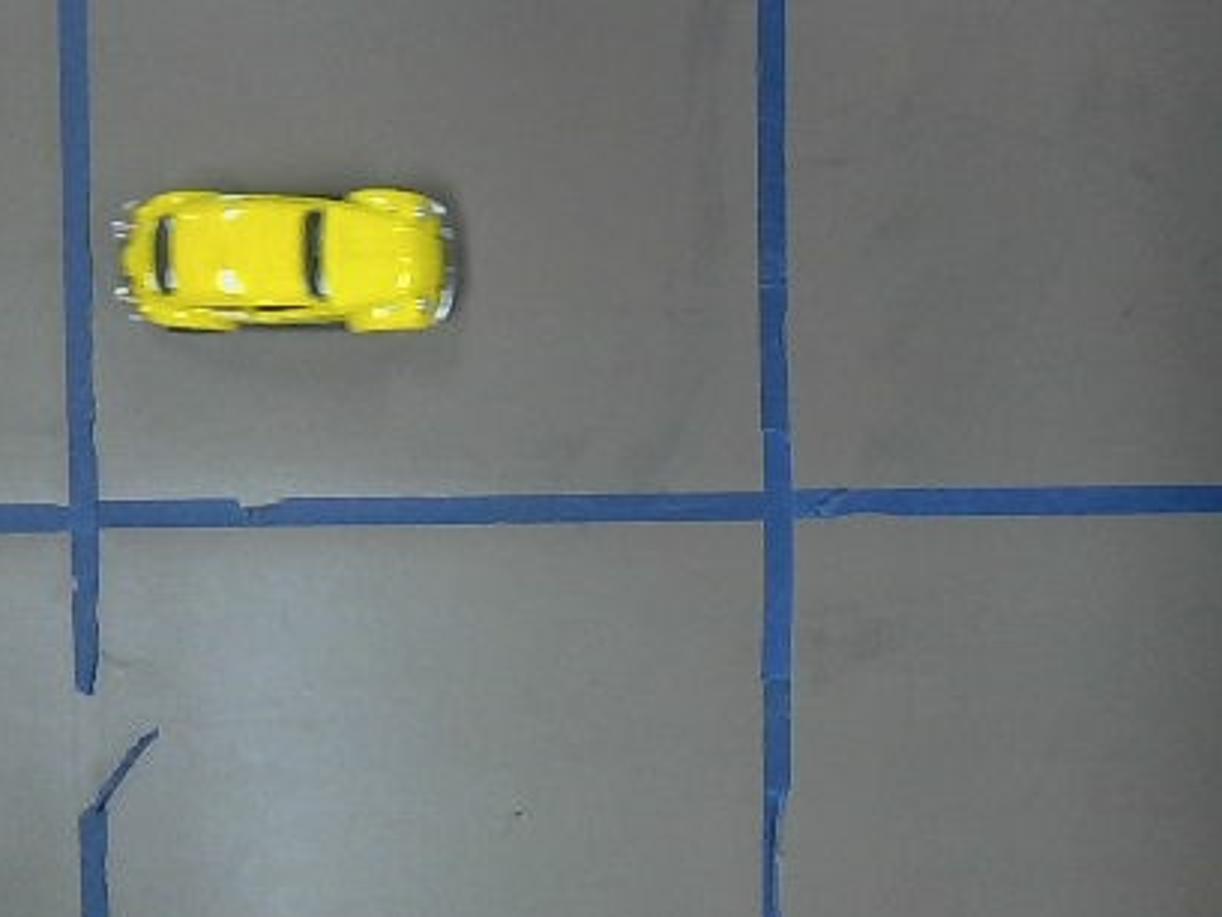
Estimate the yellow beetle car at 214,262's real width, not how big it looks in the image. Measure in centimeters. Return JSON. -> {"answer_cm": 4.3}
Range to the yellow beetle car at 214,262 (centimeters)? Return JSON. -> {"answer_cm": 46.7}
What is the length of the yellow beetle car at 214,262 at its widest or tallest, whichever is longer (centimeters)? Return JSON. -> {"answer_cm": 11.2}
